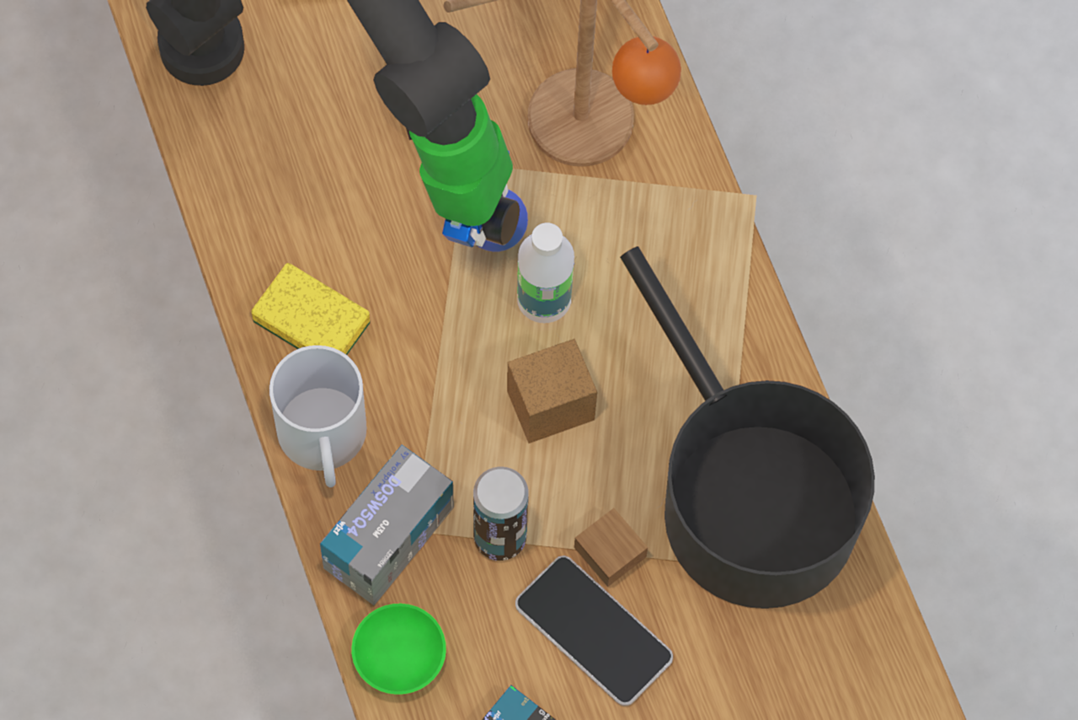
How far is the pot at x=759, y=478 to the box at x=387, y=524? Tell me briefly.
Approximately 0.38 metres.
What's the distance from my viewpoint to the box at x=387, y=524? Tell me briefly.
About 2.83 metres.
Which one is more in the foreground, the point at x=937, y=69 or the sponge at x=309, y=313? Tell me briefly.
That's the sponge at x=309, y=313.
